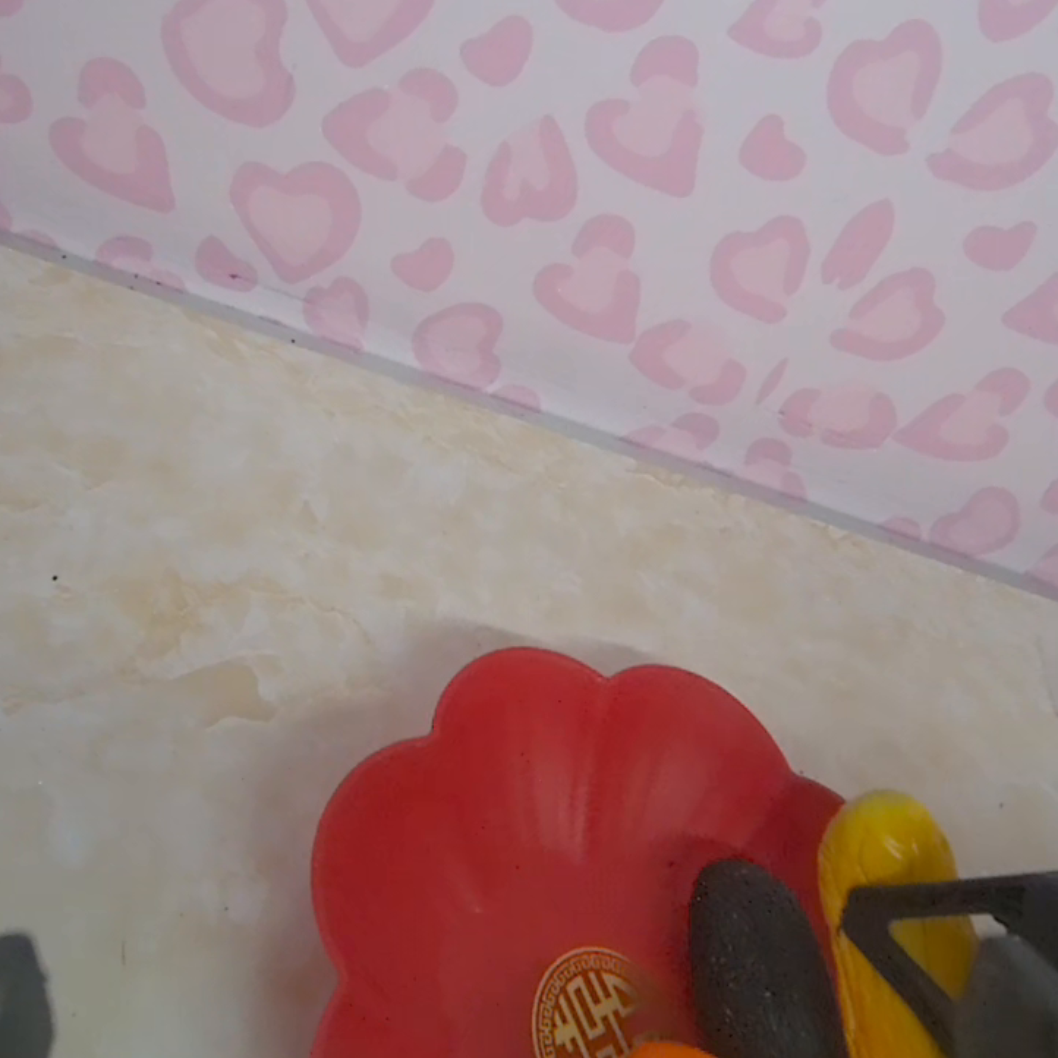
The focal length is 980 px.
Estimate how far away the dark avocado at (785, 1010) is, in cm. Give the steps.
True size ≈ 5.0 cm
Edge pixels: (700, 1028), (838, 999)
Size in the image = sqrt((838 - 700)^2 + (1028 - 999)^2) = 141 px
Depth = focal length * true size / size in the image = 980 * 5.0 / 141 = 34.8 cm
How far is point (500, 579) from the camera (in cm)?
50.1
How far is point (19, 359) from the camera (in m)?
0.488
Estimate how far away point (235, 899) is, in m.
0.351
